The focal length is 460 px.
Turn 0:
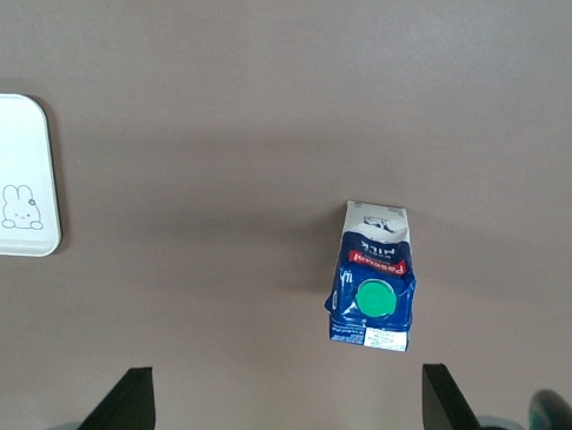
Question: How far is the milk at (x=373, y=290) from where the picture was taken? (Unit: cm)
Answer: 39.7

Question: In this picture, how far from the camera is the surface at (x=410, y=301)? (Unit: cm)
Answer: 40.2

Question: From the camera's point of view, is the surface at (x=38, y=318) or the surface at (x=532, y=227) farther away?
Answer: surface at (x=38, y=318)

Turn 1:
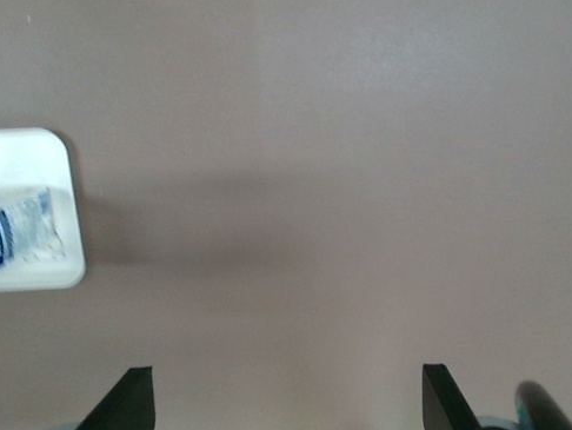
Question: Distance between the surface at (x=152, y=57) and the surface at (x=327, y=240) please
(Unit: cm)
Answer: 33.9

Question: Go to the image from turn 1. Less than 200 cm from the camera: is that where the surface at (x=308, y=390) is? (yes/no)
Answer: yes

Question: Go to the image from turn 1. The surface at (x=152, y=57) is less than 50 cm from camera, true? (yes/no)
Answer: no

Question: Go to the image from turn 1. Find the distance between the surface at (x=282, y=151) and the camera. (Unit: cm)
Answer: 62.0

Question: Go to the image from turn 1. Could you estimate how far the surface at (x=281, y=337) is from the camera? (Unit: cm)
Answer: 68.4

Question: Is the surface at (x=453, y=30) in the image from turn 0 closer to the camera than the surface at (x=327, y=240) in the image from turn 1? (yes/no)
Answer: yes

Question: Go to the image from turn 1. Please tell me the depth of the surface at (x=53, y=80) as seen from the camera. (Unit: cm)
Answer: 61.5

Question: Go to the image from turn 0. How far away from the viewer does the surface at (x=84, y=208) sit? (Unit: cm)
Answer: 64.2

